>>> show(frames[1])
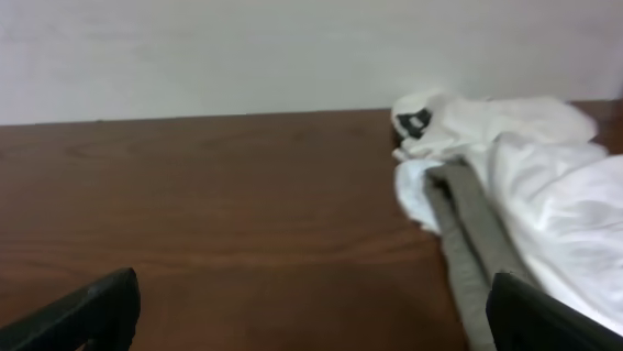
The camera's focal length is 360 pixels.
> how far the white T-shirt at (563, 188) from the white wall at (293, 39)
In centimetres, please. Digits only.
42.0
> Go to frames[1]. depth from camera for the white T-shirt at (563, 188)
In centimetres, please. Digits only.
28.0
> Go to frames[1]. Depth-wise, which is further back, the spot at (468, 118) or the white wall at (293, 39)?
white wall at (293, 39)
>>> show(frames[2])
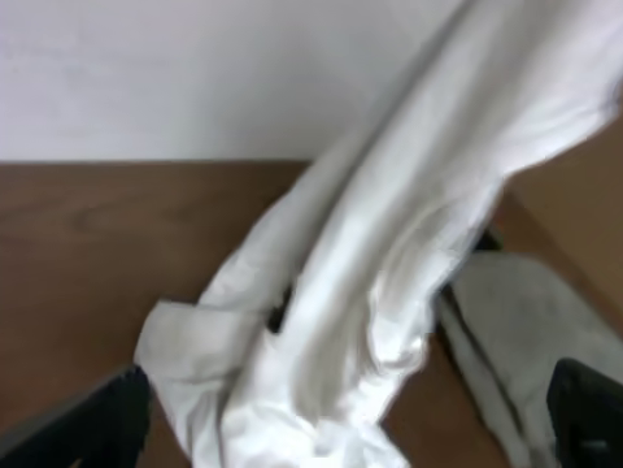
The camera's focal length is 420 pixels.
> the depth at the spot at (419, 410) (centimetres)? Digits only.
45.4
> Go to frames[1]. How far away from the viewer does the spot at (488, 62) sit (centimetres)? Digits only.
58.0
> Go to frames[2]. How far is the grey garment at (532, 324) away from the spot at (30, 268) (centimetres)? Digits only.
56.2
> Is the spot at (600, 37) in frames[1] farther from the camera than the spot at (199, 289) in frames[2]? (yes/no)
yes
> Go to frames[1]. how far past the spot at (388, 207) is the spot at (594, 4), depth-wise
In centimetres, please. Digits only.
14.7
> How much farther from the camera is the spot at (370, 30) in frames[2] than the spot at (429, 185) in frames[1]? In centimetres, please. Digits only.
20.7
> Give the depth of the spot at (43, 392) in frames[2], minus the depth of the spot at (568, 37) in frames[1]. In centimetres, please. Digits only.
-20.1
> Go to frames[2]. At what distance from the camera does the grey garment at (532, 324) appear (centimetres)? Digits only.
50.7
